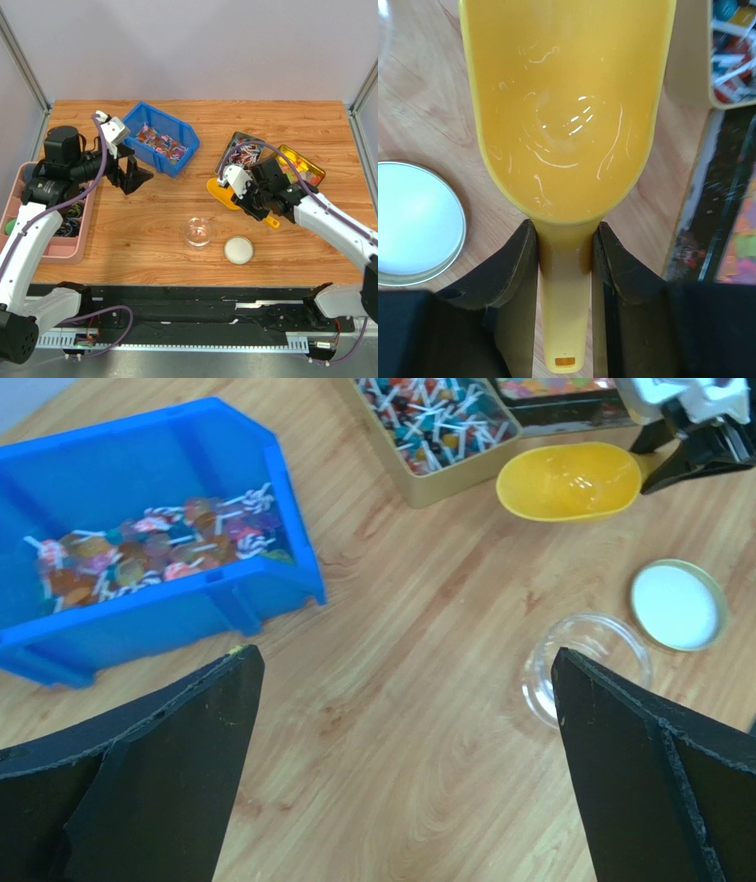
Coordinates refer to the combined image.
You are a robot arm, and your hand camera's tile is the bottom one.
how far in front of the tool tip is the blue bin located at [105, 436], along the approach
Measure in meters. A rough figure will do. 0.25 meters in the pointing direction.
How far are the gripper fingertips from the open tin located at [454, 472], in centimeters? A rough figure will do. The gap is 34 centimeters.
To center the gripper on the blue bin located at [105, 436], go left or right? It's left for the blue bin located at [105, 436].
